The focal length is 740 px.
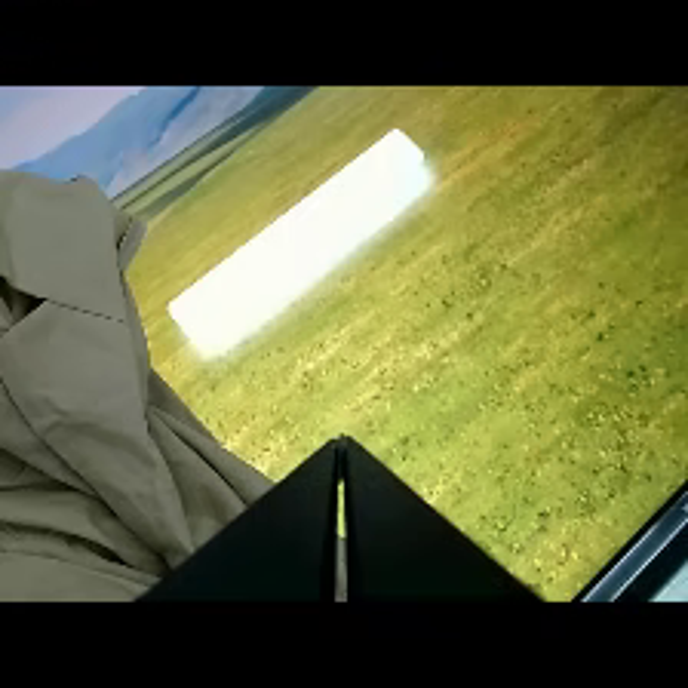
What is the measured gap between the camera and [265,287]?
1.596ft

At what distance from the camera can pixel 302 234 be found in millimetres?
499
